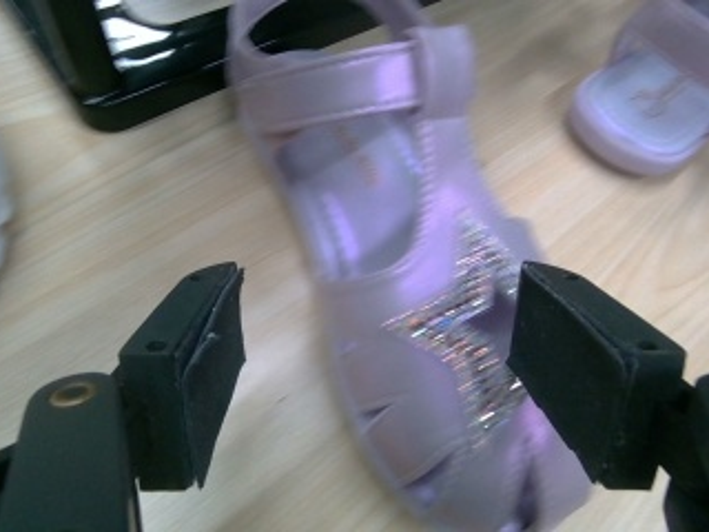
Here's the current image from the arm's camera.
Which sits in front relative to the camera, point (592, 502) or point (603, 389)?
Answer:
point (603, 389)
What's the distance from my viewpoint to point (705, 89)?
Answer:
approx. 17.5 centimeters
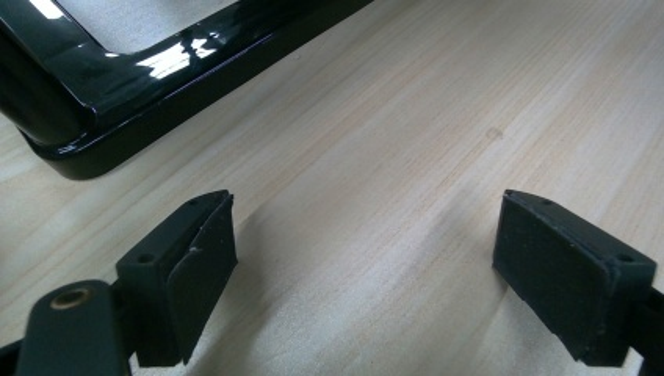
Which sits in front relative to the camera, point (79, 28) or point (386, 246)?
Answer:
point (386, 246)
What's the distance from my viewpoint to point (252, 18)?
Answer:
approx. 13.6 centimeters
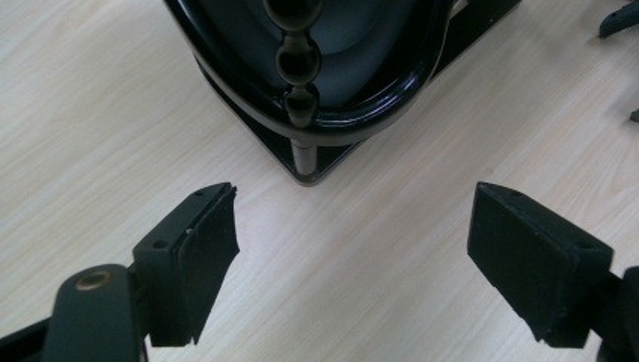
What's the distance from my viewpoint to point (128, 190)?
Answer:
approx. 24.8 centimeters
